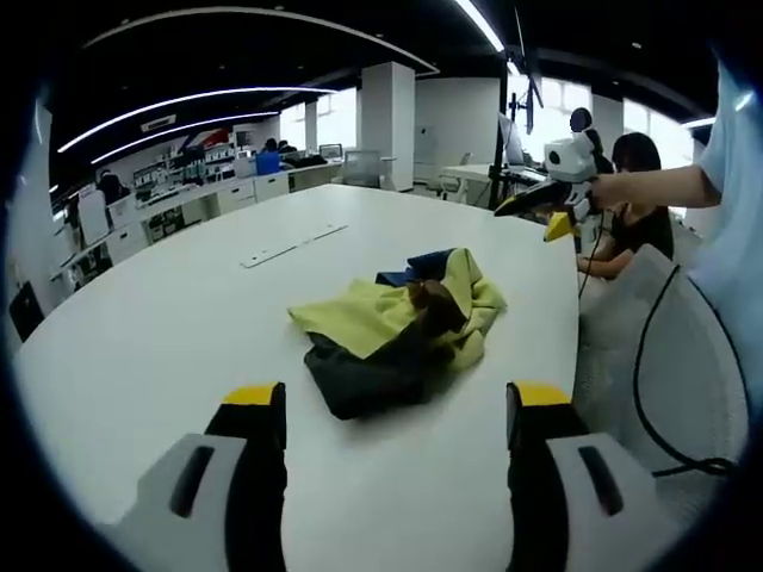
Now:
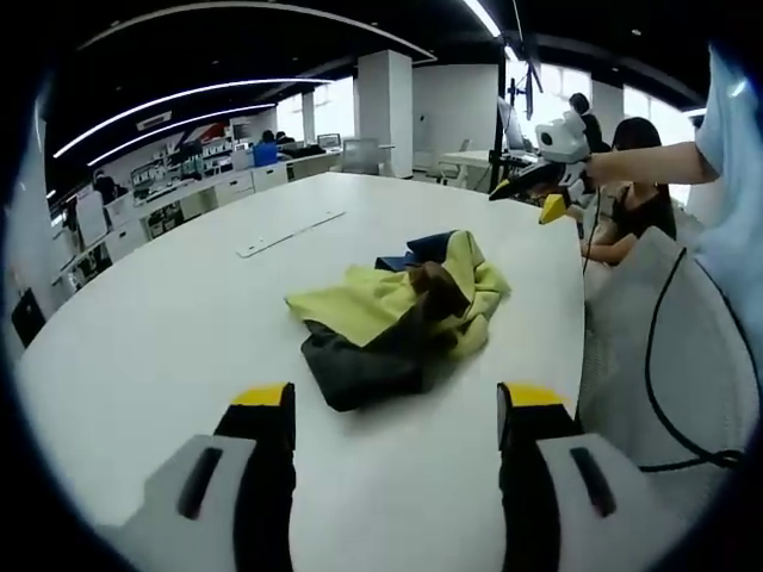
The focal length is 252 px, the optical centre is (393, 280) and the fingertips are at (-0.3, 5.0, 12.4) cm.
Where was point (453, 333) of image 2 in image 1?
[451, 347]
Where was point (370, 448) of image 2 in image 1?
[371, 455]
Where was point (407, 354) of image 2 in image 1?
[406, 367]
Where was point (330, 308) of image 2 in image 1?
[333, 321]
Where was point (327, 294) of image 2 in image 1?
[330, 308]
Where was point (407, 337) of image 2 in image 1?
[408, 352]
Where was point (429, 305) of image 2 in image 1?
[428, 321]
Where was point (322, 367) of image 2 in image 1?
[325, 378]
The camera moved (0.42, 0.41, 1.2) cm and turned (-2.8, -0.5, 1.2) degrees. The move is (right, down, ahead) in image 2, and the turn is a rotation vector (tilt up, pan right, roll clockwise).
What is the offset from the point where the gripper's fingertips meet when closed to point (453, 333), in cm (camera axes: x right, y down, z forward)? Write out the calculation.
In image 1: (451, 347)
Lens distortion: small
Without the rotation = (451, 347) rotated by (2.8, 0.5, -1.2) degrees = (454, 333)
Disparity in x = 454 - 453 = 1 px, too small to triangulate
Estimated depth ≈ 24.1 cm
Right of the camera ≈ 6.0 cm
Down from the camera ≈ 5.2 cm
Offset = (right, down, depth) - fingertips = (6.0, 5.2, 24.1) - (-0.3, 5.0, 12.4) = (6.3, 0.2, 11.7) cm
Between the fingers? no
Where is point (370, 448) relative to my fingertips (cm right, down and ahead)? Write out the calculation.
In image 1: (371, 455)
Lens distortion: too large to triangulate
Estimated depth ≈ 16.9 cm
Right of the camera ≈ -1.9 cm
Down from the camera ≈ 13.5 cm
Offset = (right, down, depth) - fingertips = (-1.9, 13.5, 16.9) - (-0.3, 5.0, 12.4) = (-1.6, 8.5, 4.5) cm
Between the fingers? no
